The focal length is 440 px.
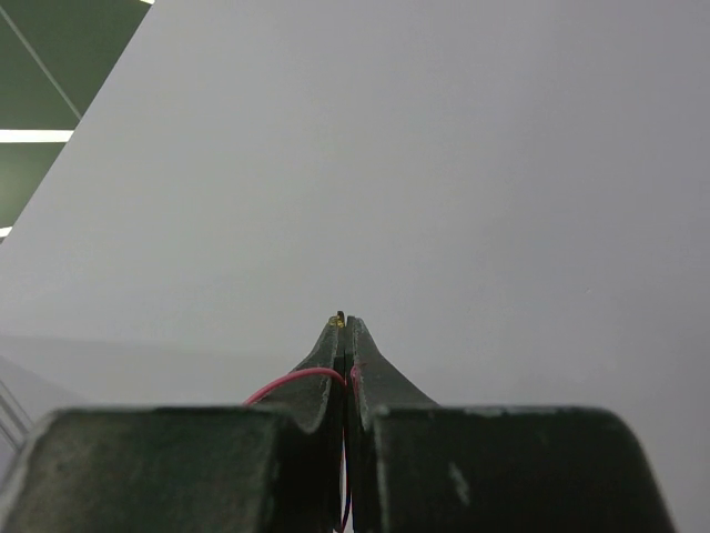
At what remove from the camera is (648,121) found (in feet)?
0.926

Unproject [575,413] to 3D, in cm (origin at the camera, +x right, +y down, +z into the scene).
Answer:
(1.7, 1.1, 3.4)

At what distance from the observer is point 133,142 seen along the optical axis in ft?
1.503

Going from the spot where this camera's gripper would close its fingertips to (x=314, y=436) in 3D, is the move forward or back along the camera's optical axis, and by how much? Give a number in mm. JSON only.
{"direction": "back", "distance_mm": 108}

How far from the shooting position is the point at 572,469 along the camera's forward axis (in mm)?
31

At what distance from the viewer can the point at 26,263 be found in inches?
23.35

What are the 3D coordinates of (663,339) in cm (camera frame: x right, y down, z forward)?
(22.8, 5.3, 31.4)

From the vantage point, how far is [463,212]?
347mm

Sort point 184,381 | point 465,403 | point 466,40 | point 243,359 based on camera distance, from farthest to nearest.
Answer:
1. point 184,381
2. point 243,359
3. point 465,403
4. point 466,40

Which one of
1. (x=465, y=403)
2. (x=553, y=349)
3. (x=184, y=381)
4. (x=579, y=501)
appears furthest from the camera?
(x=184, y=381)

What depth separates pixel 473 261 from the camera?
0.355 metres

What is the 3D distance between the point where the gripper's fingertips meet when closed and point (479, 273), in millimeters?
233

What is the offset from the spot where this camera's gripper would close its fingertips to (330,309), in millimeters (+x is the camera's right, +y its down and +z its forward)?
(-20, 20, 274)

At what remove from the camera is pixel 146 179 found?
18.35 inches

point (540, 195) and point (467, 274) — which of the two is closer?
point (540, 195)

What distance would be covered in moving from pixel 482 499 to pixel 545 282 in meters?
0.338

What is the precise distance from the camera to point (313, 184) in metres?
0.392

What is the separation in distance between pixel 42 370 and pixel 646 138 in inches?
31.60

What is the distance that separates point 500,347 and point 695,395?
13.9 cm

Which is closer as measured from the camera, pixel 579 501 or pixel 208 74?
pixel 579 501

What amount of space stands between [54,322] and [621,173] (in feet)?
2.288

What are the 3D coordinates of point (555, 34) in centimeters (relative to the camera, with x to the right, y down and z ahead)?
(13.7, -15.7, 29.0)

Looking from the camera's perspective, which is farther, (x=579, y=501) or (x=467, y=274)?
(x=467, y=274)

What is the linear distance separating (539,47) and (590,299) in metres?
0.186

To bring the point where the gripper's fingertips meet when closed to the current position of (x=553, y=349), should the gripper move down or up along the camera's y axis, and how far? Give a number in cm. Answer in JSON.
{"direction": "down", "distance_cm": 4.5}

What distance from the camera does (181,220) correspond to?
18.25 inches

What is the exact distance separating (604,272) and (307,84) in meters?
0.279
